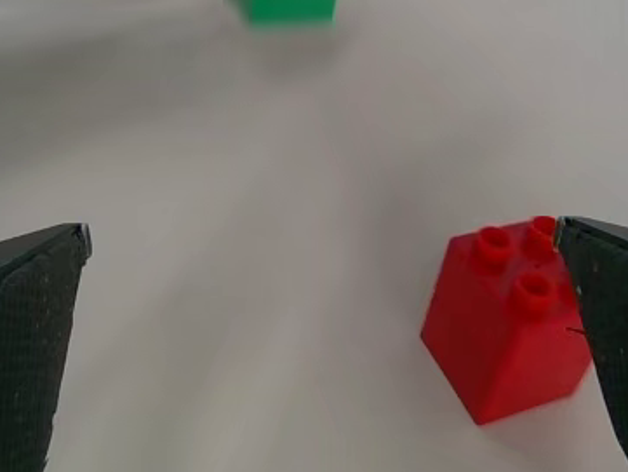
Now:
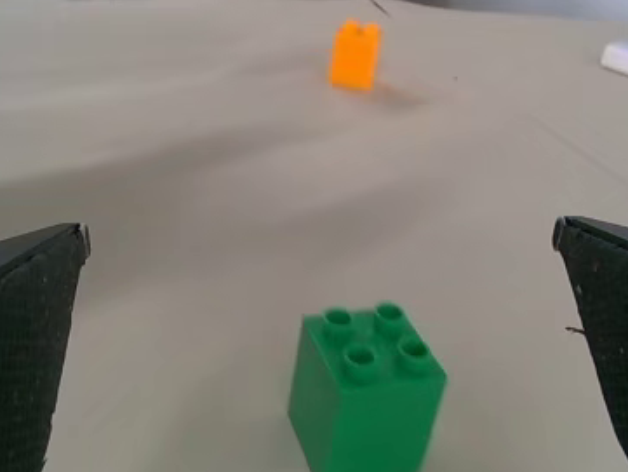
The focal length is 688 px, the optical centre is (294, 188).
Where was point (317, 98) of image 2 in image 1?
out of view
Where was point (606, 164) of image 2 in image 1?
out of view
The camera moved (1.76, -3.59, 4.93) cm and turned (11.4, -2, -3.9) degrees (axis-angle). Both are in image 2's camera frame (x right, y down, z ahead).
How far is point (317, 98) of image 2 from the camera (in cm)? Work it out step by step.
Match in image 1: out of view, so can't triangulate
Depth ≈ 50.2 cm
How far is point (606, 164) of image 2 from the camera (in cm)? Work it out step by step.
Match in image 1: out of view, so can't triangulate
Depth ≈ 46.5 cm
